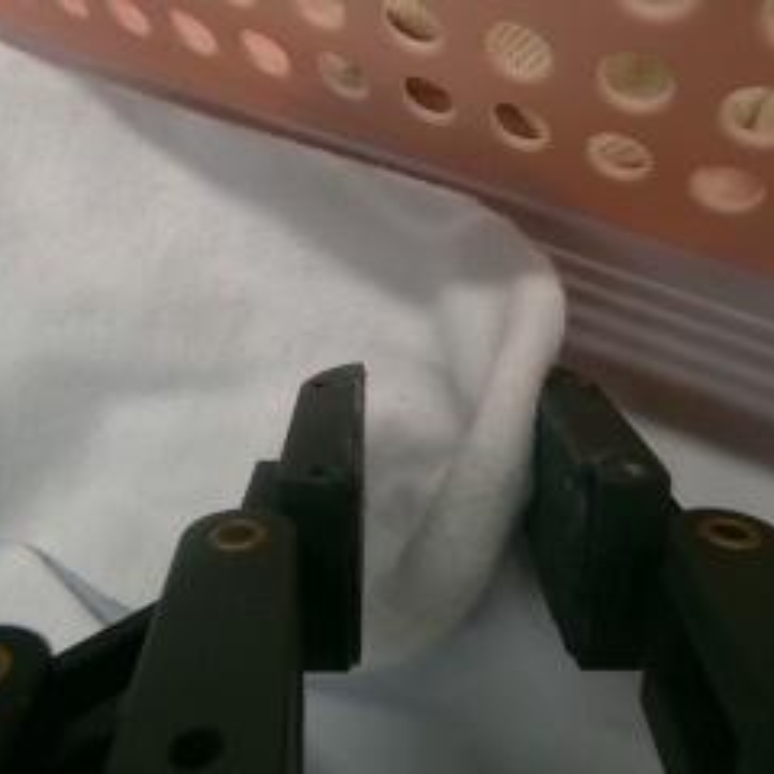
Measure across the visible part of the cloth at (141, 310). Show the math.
Actual size ≈ 7.3 cm
Edges: (56, 570), (204, 119)
Size in pixels = √((204 − 56)² + (570 − 119)²) = 475 px
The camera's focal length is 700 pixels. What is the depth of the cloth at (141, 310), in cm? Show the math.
Distance = focal length × actual size / size in pixels = 700 × 7.3 / 475 = 10.8 cm
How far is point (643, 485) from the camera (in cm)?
7.0
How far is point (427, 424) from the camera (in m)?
0.094
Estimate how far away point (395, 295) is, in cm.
10.1
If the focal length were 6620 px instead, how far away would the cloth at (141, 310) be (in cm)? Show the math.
Distance = focal length × actual size / size in pixels = 6620 × 7.3 / 475 = 101.7 cm
